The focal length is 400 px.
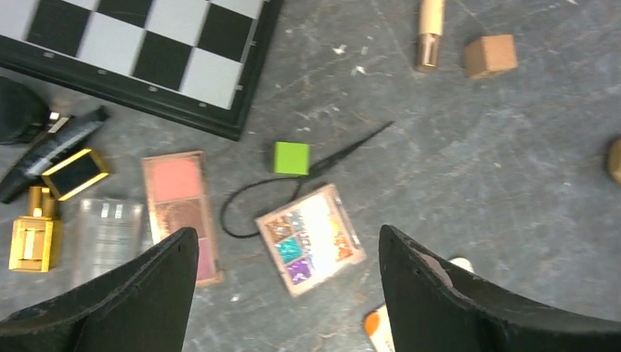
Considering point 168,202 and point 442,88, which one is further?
point 442,88

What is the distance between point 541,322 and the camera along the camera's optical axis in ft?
0.213

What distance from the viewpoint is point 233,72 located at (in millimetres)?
292

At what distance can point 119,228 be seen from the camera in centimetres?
27.4

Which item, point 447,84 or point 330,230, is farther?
point 447,84

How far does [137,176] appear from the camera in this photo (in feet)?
1.011

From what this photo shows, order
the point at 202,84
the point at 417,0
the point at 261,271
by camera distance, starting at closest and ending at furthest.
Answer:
the point at 202,84 → the point at 261,271 → the point at 417,0

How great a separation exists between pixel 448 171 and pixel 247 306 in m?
0.216

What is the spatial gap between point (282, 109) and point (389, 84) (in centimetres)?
10.0

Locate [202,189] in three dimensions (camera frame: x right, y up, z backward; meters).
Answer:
(-0.085, -0.011, -0.314)

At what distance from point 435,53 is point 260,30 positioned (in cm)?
15.9

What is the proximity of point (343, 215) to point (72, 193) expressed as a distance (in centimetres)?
20.8

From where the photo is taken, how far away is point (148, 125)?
12.27 inches

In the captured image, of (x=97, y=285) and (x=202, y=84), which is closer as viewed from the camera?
(x=97, y=285)

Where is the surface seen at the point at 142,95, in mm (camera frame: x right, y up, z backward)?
(-118, 56, -276)

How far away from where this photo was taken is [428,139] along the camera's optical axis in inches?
14.54

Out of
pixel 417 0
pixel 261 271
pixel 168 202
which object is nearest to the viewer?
pixel 168 202

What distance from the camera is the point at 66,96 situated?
299 millimetres

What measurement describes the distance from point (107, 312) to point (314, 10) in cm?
32.5

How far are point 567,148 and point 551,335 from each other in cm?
42.1

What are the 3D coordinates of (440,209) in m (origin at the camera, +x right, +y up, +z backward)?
(0.118, -0.030, -0.369)

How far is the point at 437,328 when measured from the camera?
90mm

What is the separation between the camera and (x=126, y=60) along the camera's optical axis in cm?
27.4
